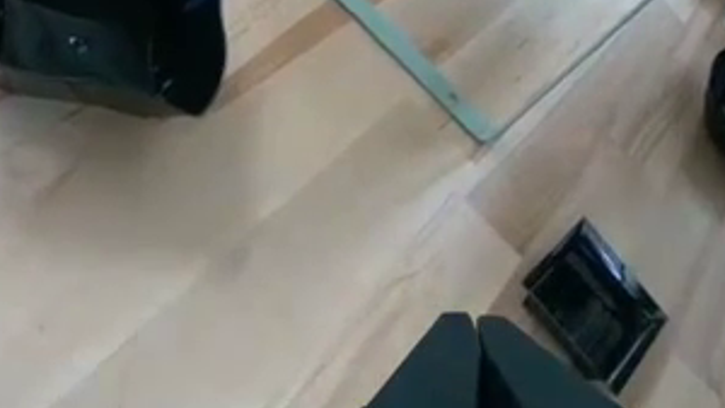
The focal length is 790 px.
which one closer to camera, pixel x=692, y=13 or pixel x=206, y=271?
pixel x=206, y=271
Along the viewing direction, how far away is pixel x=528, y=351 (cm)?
9.1
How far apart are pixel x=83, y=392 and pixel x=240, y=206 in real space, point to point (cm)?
8.9
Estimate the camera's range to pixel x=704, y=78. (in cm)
52.1
